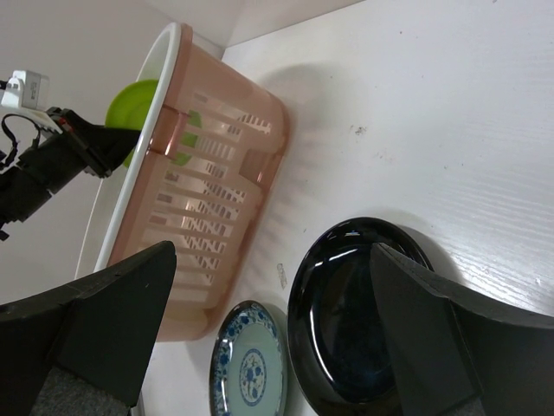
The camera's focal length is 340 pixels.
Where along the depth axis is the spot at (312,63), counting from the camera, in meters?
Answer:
The camera is 0.430 meters from the spot at (312,63).
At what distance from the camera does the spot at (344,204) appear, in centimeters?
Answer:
31.2 centimeters.
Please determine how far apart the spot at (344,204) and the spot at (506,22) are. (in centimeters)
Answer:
Estimated: 17.7 centimeters.
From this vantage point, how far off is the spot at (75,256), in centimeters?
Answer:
That's 79.0 centimeters.
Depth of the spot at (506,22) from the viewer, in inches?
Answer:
8.9 inches from the camera.
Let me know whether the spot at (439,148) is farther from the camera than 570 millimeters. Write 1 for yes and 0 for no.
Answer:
0
